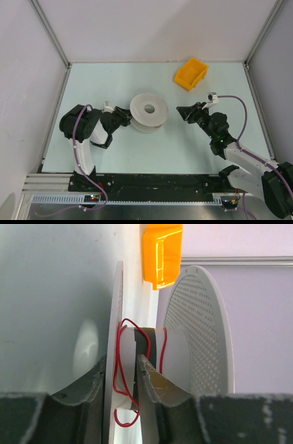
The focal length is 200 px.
> Along the gripper's forward direction, how far do the fingertips have left to the black strip near (142, 343)?
A) 1.8 centimeters
B) 3.0 centimeters
B
> The black strip near (142, 343) — left of the gripper or not?
A) Yes
B) No
B
